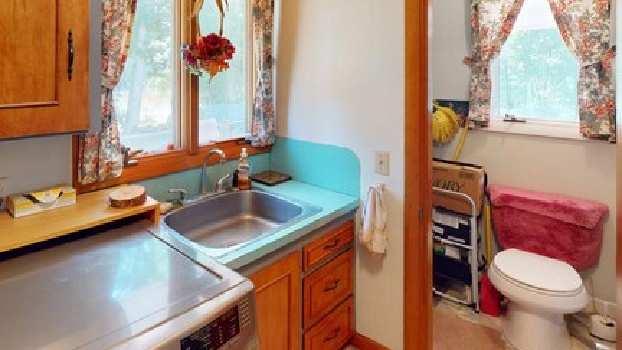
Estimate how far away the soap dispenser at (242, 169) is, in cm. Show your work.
Edge pixels: (242, 148), (244, 190)
Real span ≈ 23.3 cm
Span in pixels = sqrt((244 - 242)^2 + (190 - 148)^2) = 42 px
Focal length ≈ 380 px
Depth = focal length * real span / span in pixels = 380 * 23.3 / 42 = 210.8 cm
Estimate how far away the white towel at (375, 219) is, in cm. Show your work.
Edge pixels: (373, 184), (373, 253)
Real span ≈ 34.5 cm
Span in pixels = 253 - 184 = 69 px
Depth = focal length * real span / span in pixels = 380 * 34.5 / 69 = 190.0 cm
